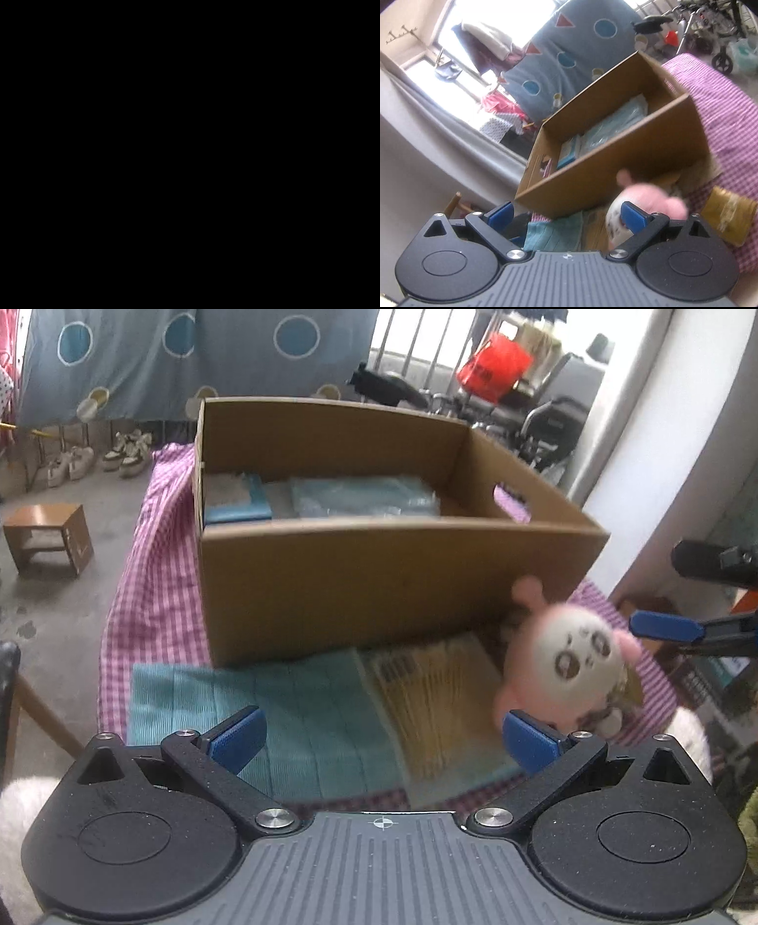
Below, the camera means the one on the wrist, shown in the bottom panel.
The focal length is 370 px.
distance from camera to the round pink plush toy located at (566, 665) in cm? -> around 23.4 cm
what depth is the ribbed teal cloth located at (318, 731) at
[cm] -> around 22.0 cm
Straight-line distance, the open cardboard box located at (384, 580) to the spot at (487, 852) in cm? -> around 19.4 cm
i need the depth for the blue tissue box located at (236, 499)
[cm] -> around 35.8 cm
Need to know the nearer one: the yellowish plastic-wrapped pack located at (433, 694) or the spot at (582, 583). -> the yellowish plastic-wrapped pack located at (433, 694)
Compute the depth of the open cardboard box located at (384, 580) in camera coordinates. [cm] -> around 23.5 cm
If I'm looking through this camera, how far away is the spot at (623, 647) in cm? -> around 24.9 cm
